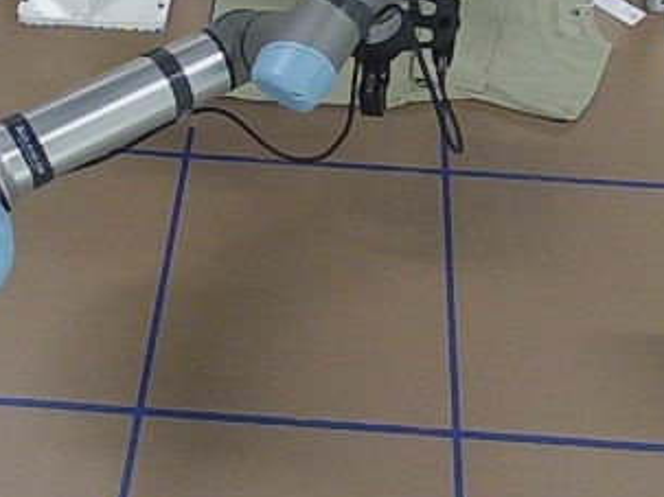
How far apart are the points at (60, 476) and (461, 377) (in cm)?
51.3
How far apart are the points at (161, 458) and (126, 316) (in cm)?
20.1
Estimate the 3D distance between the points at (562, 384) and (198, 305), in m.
0.489
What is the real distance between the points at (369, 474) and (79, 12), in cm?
90.6
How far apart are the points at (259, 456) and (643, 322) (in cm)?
54.2
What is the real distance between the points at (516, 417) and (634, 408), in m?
0.152
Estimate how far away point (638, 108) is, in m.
1.310
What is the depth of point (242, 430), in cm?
100.6
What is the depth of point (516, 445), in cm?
100.1
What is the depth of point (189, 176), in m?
1.231
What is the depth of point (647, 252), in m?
1.155
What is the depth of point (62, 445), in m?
0.998
